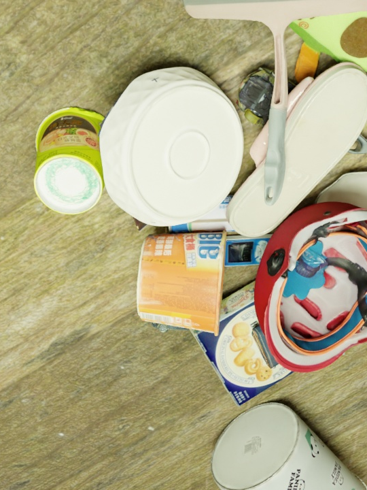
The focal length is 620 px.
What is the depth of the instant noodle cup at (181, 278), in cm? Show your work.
Edge pixels: (181, 233), (181, 328)
Physical size ≈ 13.3 cm
Size in pixels = 328 − 233 = 95 px
Distance from the camera = focal length × physical size ÷ size in pixels = 620 × 13.3 ÷ 95 = 86.8 cm
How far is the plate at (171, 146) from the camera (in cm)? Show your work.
Edge pixels: (171, 67), (171, 225)
Physical size ≈ 20.0 cm
Size in pixels = 225 − 67 = 158 px
Distance from the camera = focal length × physical size ÷ size in pixels = 620 × 20.0 ÷ 158 = 78.5 cm
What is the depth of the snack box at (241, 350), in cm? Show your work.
Edge pixels: (222, 300), (274, 384)
Physical size ≈ 16.1 cm
Size in pixels = √((274 − 222)² + (384 − 300)²) = 99 px
Distance from the camera = focal length × physical size ÷ size in pixels = 620 × 16.1 ÷ 99 = 100.8 cm
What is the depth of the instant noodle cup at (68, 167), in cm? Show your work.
Edge pixels: (70, 107), (69, 214)
Physical size ≈ 13.7 cm
Size in pixels = √((70 − 69)² + (214 − 107)²) = 107 px
Distance from the camera = focal length × physical size ÷ size in pixels = 620 × 13.7 ÷ 107 = 79.4 cm
